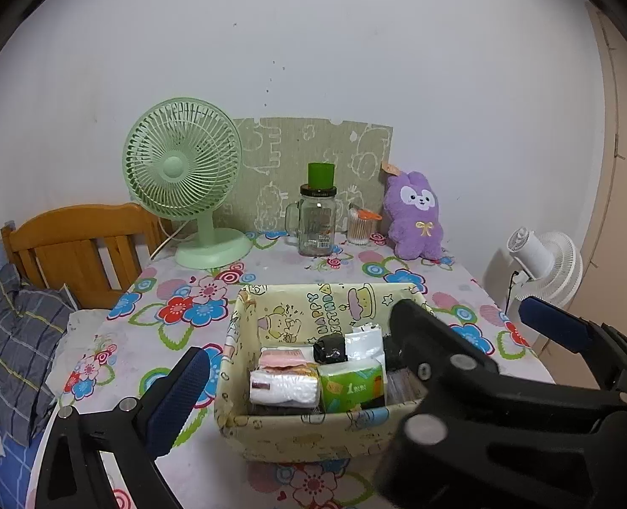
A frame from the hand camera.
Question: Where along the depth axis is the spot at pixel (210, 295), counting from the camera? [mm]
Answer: Around 408 mm.

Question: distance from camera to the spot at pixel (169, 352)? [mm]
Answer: It's roughly 291 mm from the lens.

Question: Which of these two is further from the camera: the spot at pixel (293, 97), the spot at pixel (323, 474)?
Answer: The spot at pixel (293, 97) is the farther one.

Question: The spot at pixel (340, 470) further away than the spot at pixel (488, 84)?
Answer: no

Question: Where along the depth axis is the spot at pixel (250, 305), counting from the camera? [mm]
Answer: Maybe 260 mm.

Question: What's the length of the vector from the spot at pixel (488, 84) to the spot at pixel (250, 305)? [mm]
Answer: I get 812 mm.

